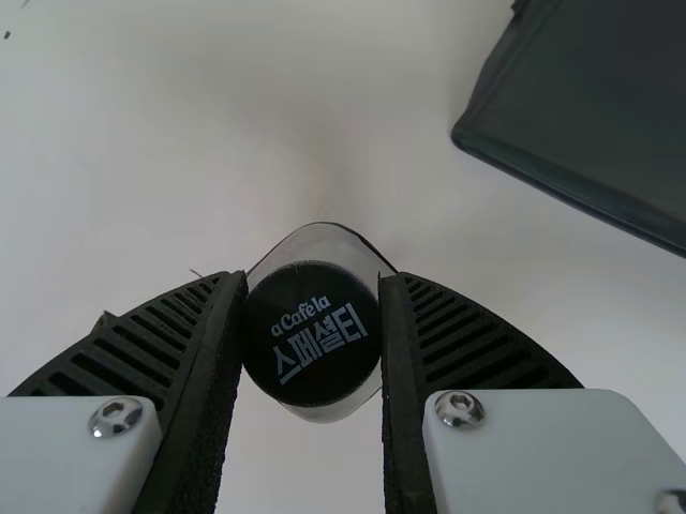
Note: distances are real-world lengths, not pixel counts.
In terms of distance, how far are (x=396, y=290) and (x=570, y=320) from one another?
0.859ft

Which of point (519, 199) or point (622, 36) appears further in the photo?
point (519, 199)

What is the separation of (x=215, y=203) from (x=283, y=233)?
0.185 feet

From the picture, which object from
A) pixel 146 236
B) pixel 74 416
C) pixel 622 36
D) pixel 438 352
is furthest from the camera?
pixel 146 236

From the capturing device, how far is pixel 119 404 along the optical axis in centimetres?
6.4

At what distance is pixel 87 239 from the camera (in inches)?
12.49

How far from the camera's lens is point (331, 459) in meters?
0.299

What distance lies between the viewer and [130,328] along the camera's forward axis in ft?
0.290

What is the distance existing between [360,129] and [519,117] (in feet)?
0.385

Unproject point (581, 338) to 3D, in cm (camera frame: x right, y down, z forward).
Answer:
(17.7, 6.1, 31.1)

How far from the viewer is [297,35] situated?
1.112ft

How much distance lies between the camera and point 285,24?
1.116 feet

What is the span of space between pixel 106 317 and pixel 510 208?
314mm

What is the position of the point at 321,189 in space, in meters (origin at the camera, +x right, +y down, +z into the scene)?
(-0.017, -0.052, 0.323)

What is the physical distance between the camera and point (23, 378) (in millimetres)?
304

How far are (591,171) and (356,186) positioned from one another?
162 mm

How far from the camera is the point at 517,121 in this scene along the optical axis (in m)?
0.273

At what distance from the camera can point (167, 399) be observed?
0.238 ft

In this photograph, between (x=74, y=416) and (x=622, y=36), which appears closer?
(x=74, y=416)

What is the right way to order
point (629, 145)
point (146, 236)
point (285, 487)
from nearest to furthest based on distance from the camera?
1. point (629, 145)
2. point (285, 487)
3. point (146, 236)

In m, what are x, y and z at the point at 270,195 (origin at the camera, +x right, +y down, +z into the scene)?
(-0.056, -0.047, 0.322)

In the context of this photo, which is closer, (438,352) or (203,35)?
(438,352)

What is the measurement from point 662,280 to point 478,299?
144 mm
